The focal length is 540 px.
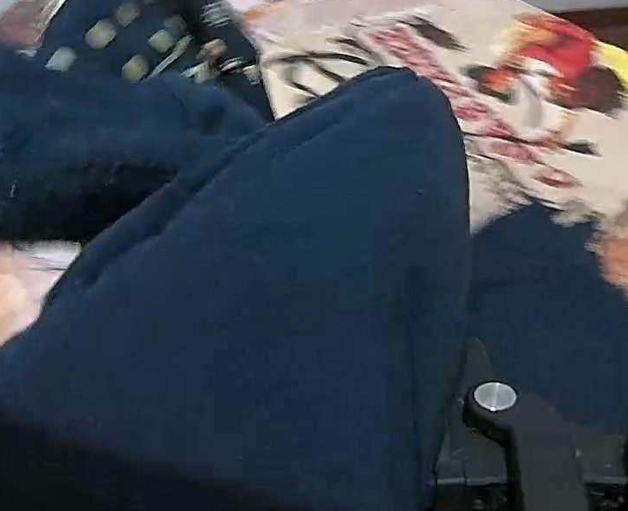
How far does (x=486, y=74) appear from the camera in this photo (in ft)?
1.46

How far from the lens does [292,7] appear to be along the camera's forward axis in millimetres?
566

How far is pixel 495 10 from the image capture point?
0.51m

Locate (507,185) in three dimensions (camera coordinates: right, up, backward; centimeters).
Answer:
(13.1, 4.5, -34.5)

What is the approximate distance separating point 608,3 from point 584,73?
60.89 inches

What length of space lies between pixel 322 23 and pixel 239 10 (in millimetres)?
109

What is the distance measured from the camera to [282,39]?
0.53 m

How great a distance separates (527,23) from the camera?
1.574ft

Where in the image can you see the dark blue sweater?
(246, 338)

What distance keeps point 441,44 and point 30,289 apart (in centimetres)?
42.2

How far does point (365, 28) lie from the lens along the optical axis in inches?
19.26

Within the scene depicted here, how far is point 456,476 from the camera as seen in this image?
0.229 feet

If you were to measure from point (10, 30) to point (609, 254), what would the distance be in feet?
2.26

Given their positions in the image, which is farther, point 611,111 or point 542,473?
point 611,111

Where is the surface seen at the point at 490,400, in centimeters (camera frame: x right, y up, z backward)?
(2.7, -2.3, -7.9)

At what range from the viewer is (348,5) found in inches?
21.71
